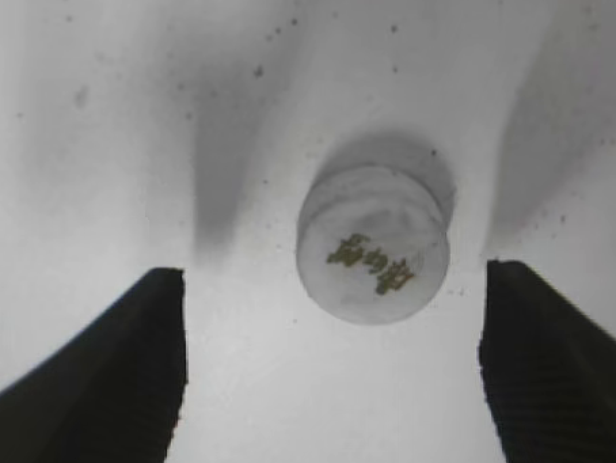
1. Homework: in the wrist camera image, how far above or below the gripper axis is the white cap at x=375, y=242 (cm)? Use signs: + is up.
1.0
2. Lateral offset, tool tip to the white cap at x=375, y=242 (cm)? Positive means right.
0.7
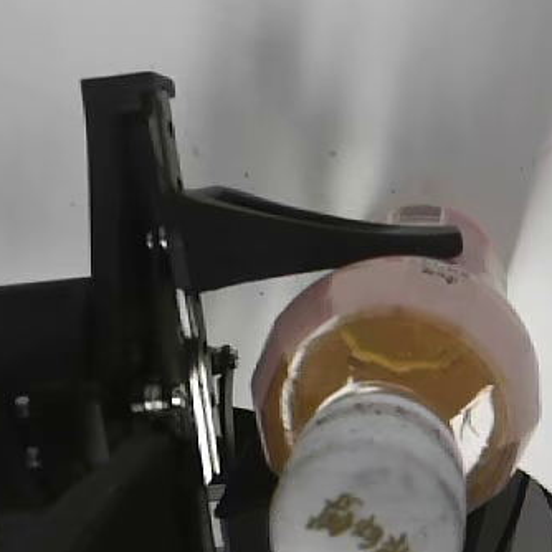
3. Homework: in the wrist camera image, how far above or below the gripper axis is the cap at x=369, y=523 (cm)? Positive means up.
-0.5
